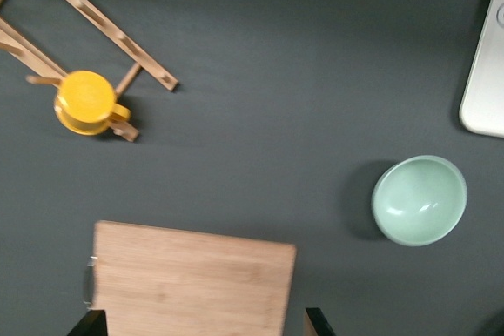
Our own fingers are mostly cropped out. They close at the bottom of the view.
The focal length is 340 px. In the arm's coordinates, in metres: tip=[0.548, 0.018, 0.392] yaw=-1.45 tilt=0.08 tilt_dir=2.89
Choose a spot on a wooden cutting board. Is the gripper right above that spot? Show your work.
Wooden cutting board: pixel (189, 297)
Going straight down, the gripper lands at: (229, 201)
Gap right in the picture ~ -0.071 m
Gap up in the picture ~ -0.165 m
Picture right, in the arm's axes = (cos(yaw), sin(yaw)) = (cos(-1.45), sin(-1.45)) = (0.121, -0.993)
Picture up, in the arm's axes = (-sin(yaw), cos(yaw)) = (0.993, 0.121)
Move = gap right * picture right + gap up * picture up = -0.071 * (0.121, -0.993) + (-0.165) * (0.993, 0.121) = (-0.172, 0.051) m
Target = tip + move = (0.548, 0.018) + (-0.172, 0.051) = (0.376, 0.069) m
Distance to move = sqrt((-0.172)**2 + 0.051**2) = 0.179 m
Lined up (within 0.02 m)? 0.179 >= 0.02, so no
